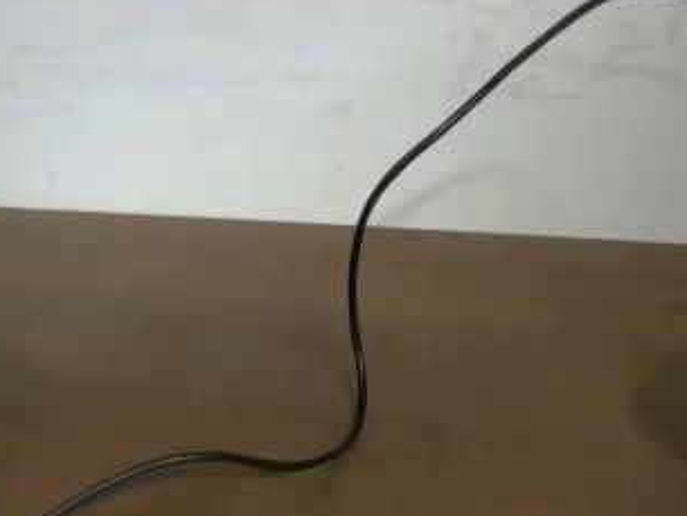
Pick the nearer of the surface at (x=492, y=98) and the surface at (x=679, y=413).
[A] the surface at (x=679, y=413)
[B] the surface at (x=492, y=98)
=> [A]
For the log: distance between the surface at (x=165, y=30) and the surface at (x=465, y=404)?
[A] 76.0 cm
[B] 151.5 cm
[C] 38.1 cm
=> [C]
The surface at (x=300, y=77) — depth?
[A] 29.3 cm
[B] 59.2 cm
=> [B]
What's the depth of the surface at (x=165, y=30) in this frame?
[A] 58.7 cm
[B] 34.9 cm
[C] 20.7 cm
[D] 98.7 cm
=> [A]
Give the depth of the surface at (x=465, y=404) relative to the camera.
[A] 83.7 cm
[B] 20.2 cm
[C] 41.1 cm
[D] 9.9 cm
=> [C]
